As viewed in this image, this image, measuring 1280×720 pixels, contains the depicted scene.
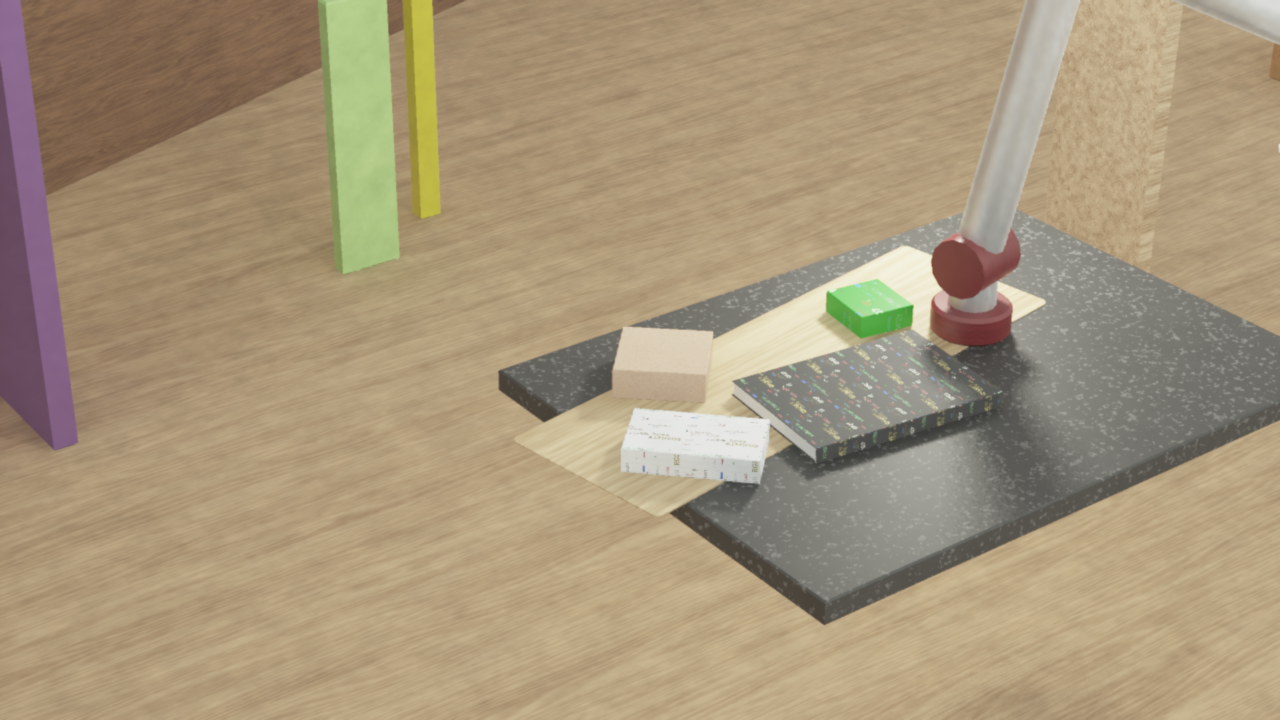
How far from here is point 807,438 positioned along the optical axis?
92.76 inches

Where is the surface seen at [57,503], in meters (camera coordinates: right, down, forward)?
(-0.951, 0.234, 3.718)

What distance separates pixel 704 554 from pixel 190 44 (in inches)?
80.64

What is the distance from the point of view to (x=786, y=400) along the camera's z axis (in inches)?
95.48

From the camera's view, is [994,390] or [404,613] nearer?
[994,390]

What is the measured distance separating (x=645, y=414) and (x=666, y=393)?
8.2 cm

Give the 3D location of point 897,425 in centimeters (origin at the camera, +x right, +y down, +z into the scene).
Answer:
(26.9, 6.9, 238.3)

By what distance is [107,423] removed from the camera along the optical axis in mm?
3945

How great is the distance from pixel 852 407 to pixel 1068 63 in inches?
56.92

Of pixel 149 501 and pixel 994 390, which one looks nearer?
pixel 994 390

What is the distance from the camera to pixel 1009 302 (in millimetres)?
2590

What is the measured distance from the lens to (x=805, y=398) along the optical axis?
242.9 centimetres

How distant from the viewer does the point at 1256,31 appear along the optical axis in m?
2.348

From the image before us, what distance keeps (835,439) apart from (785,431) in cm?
6.1

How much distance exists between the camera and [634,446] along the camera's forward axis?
7.613 feet

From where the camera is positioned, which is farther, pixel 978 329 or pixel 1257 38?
pixel 1257 38

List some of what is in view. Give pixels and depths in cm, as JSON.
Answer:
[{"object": "book", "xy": [866, 395], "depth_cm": 243.6}]

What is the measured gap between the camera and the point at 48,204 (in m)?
4.731
